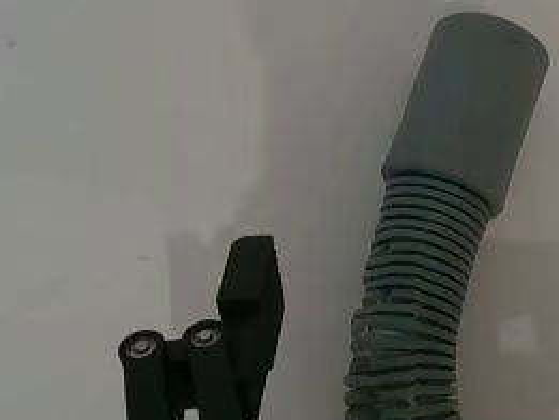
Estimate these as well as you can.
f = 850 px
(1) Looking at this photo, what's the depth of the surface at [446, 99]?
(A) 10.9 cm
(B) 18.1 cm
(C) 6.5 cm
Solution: B
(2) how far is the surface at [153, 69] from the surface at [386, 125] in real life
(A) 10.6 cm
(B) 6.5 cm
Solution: B
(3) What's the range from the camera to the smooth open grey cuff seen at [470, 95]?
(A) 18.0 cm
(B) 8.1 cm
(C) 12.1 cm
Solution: A
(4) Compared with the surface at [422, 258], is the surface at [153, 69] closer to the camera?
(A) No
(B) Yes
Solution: A
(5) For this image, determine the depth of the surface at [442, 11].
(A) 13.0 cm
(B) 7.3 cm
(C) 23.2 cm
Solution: C
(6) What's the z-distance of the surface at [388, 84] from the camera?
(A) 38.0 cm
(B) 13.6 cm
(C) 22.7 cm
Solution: C
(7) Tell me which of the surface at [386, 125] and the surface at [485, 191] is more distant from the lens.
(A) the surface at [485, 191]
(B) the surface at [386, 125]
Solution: B
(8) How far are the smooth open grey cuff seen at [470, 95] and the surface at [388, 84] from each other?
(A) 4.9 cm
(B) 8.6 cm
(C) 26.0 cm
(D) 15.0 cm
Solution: A
